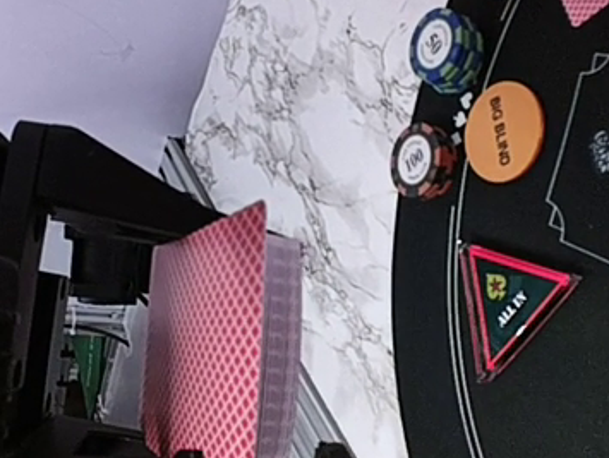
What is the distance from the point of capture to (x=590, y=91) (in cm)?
23.2

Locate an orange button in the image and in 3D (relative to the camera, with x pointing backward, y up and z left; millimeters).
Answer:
(505, 131), at (-270, 45, -96)

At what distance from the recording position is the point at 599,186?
22.7cm

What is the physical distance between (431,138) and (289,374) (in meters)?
0.205

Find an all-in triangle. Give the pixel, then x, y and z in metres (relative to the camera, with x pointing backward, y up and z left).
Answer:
(512, 311), at (-0.257, -0.038, -0.094)

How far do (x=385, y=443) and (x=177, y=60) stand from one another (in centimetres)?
52.4

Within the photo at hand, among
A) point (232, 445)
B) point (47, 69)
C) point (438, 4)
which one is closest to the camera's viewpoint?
point (232, 445)

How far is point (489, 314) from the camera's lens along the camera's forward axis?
0.269 meters

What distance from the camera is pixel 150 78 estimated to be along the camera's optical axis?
689 millimetres

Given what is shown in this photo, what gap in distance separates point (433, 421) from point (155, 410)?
17.7cm

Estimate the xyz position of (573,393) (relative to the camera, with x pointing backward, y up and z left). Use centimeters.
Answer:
(-22.9, -7.1, -11.4)

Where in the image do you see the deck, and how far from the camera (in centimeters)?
(217,366), 12.9 centimeters

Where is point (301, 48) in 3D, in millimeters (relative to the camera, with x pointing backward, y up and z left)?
(-459, 144, 2)

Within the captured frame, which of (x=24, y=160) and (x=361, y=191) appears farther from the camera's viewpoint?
(x=361, y=191)

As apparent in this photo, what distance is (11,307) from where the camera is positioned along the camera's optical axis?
0.226 feet

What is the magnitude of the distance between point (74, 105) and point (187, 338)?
611 millimetres

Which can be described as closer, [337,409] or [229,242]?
[229,242]

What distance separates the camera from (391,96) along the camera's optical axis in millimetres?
356

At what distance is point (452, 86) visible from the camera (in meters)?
0.294

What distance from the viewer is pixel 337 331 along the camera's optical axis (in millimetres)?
385
